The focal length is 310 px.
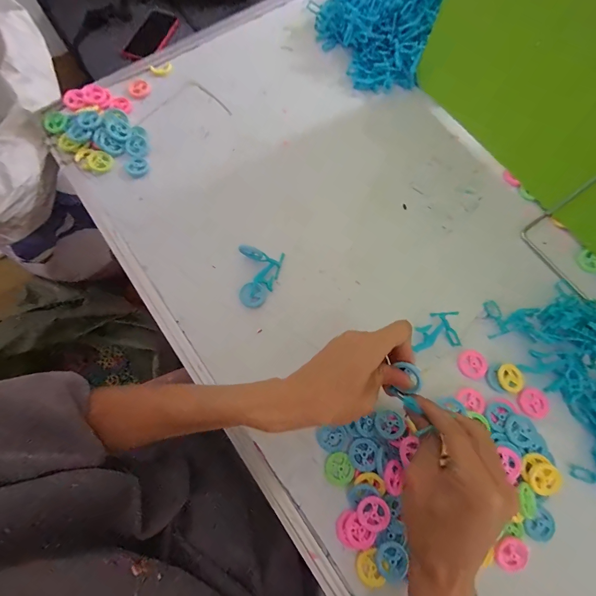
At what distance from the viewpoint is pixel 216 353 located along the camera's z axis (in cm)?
34.8

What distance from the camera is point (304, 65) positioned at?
18.51 inches

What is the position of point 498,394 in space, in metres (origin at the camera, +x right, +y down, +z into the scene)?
(0.215, 0.104, 0.332)

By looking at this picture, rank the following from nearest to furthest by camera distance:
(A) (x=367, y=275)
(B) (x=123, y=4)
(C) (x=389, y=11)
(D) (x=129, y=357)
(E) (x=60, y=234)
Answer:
(A) (x=367, y=275), (C) (x=389, y=11), (E) (x=60, y=234), (D) (x=129, y=357), (B) (x=123, y=4)

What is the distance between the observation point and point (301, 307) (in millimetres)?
364

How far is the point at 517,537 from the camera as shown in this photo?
0.288 meters

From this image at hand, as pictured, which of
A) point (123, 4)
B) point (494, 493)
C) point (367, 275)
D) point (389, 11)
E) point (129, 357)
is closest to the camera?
point (494, 493)

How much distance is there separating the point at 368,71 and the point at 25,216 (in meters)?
0.524

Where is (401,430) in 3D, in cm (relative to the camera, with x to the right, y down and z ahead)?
(10.4, 13.3, 30.9)

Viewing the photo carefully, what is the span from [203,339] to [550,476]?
375mm

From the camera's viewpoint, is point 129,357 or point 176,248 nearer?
point 176,248

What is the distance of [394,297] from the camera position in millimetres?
362

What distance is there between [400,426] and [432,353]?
8.9 cm

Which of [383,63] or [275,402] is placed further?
[383,63]

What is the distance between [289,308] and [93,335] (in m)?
0.476

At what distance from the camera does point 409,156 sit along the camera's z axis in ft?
1.384

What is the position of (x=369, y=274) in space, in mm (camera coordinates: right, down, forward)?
(86, -29, 371)

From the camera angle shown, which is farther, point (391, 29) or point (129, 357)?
point (129, 357)

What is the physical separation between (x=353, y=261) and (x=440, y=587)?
297 millimetres

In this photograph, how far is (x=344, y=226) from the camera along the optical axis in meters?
0.391

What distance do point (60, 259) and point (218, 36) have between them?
497 mm

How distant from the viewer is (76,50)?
825 millimetres

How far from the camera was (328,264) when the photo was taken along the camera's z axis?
37.9cm
